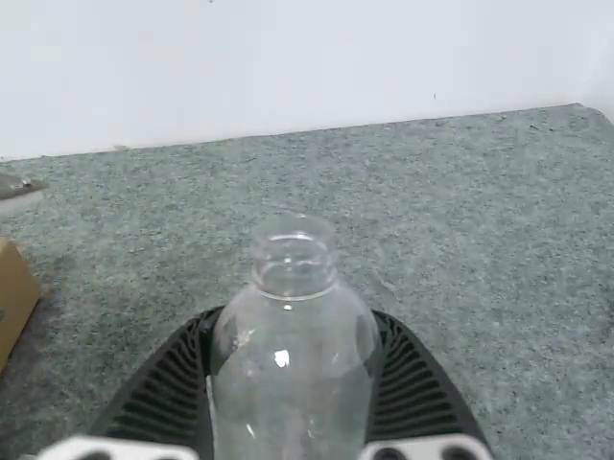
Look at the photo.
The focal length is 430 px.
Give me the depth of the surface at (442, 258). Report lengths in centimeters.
Approximately 32.7 centimeters

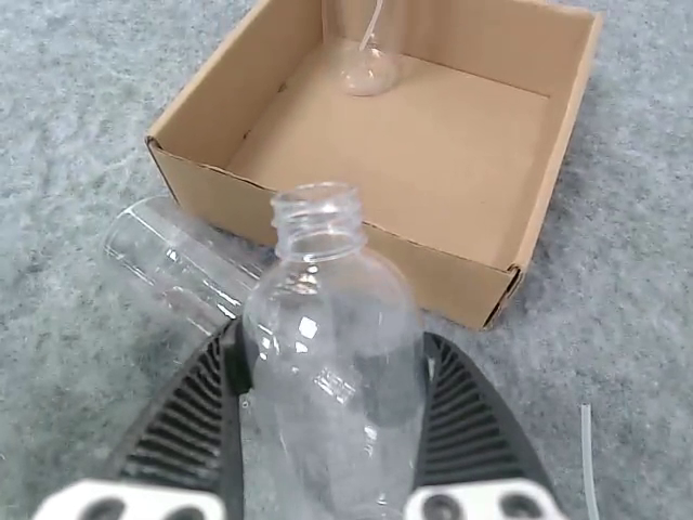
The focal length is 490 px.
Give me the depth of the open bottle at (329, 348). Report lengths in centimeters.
Approximately 12.2 centimeters

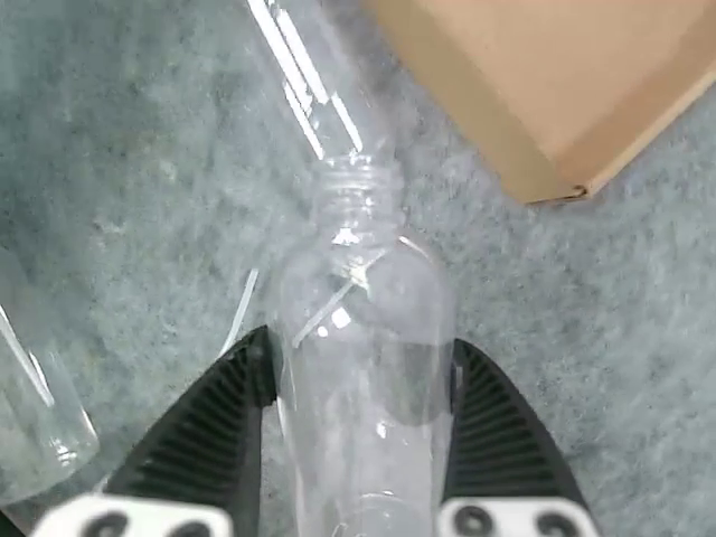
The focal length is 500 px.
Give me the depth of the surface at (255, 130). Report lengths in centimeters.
Approximately 21.4 centimeters

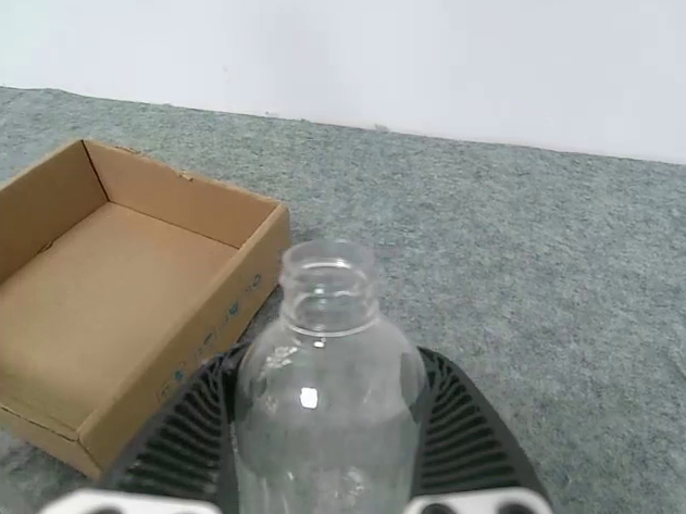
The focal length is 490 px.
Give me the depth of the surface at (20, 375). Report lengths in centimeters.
Approximately 25.6 centimeters

